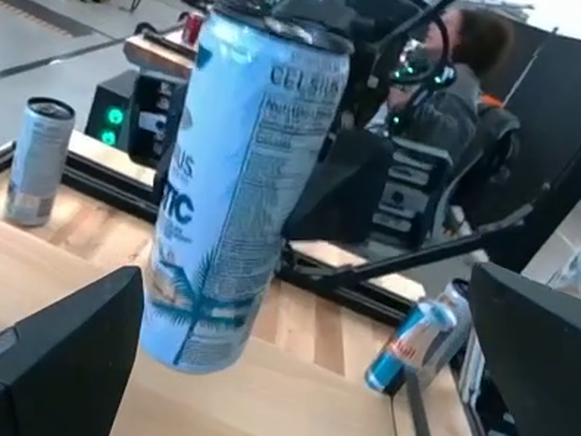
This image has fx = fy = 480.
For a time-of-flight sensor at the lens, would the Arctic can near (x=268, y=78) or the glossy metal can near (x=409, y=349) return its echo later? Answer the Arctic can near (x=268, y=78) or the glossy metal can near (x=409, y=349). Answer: the glossy metal can
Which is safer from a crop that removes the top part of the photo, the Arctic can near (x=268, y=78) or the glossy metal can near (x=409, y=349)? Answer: the glossy metal can
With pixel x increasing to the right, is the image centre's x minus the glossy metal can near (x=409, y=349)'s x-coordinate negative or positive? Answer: negative
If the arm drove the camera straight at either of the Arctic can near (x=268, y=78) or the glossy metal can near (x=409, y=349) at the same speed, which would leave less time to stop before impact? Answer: the Arctic can
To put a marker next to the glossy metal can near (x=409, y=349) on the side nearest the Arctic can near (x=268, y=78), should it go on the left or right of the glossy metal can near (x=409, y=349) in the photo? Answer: left
